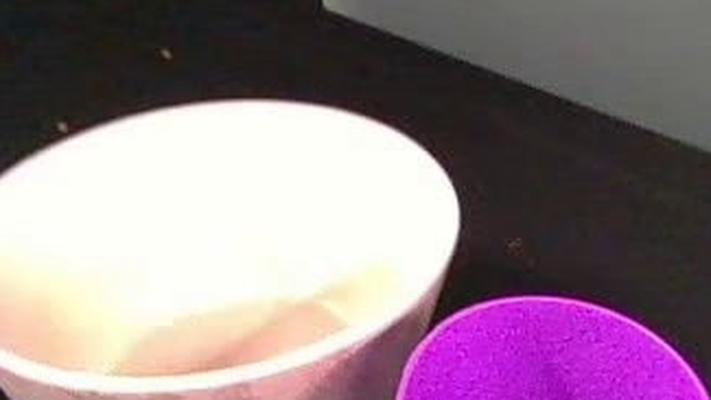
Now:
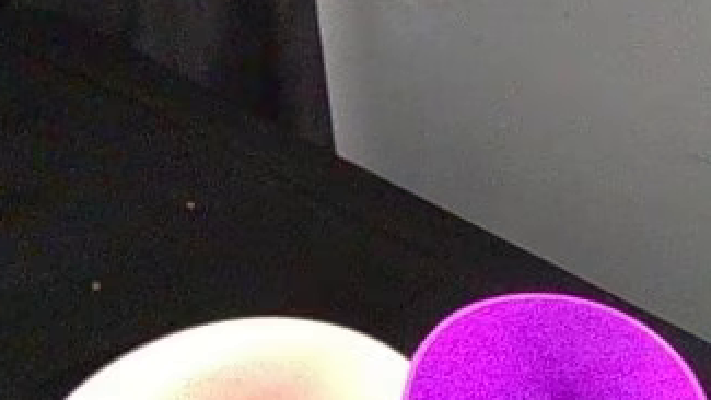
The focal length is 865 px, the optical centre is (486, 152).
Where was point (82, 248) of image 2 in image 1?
[45, 94]
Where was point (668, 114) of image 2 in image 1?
out of view
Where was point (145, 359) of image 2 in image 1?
[94, 144]
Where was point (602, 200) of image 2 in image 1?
[611, 71]
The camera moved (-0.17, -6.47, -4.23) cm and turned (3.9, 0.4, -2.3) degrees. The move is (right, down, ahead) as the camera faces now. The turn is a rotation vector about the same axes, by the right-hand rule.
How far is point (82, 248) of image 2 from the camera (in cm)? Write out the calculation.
Same point in image 1: (45, 94)
Lens distortion: small
With the camera's turn undone = (45, 94) rotated by (-3.9, -0.4, 2.3) degrees = (40, 135)
Disparity in y = 135 - 248 = -113 px
Pixels from centre = 135 - 152 = -17 px
Depth = (focal length * move down - pixels from centre * move ahead) / disparity = (865 * (-6.47) - (-17) * (-4.23)) / (-113) = (-5596.55 - 71.91) / (-113) = -5668.46 / (-113) = 50.2 cm
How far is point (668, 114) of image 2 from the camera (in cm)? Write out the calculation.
Same point in image 1: out of view, so can't triangulate
Depth: about 78.4 cm
